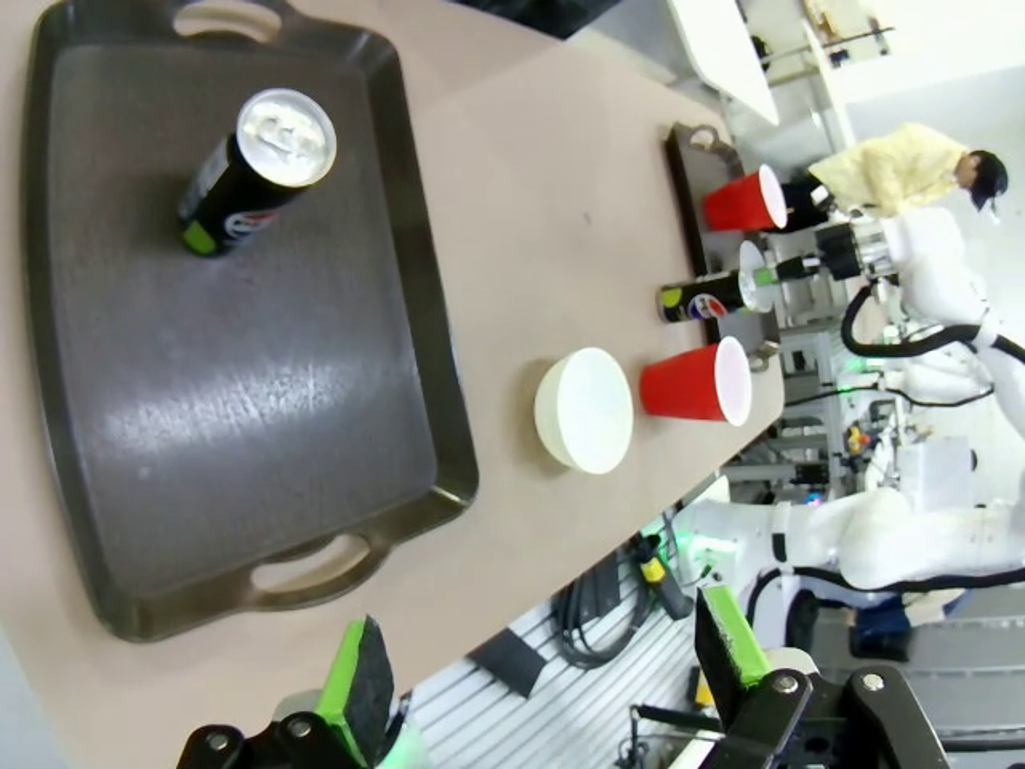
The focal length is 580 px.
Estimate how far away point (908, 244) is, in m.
0.732
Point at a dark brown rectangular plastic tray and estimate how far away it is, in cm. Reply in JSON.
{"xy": [253, 404], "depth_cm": 35.6}
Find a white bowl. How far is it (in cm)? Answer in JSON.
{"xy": [582, 401], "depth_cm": 54.1}
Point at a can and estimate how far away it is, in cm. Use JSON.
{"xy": [279, 151], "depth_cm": 23.7}
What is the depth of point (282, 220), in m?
0.377
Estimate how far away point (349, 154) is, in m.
0.420
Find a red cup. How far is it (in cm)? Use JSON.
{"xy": [702, 383], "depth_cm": 61.6}
